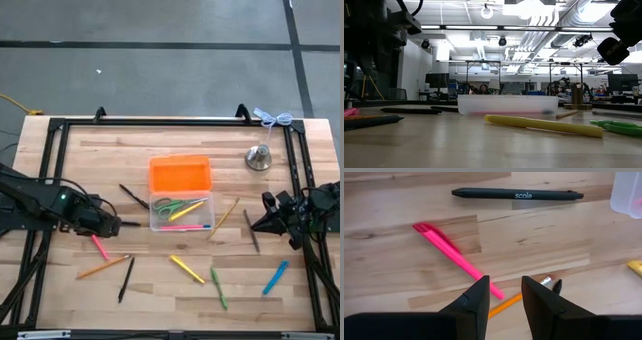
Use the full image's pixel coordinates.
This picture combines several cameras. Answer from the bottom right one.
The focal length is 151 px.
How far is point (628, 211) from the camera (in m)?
0.160
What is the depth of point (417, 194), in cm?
14.4
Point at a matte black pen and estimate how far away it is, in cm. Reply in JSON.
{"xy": [517, 193], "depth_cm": 15.4}
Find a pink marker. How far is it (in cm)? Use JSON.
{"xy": [455, 257], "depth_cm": 16.6}
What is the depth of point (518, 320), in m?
0.237
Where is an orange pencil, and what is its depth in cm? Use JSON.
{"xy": [504, 304], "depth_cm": 21.1}
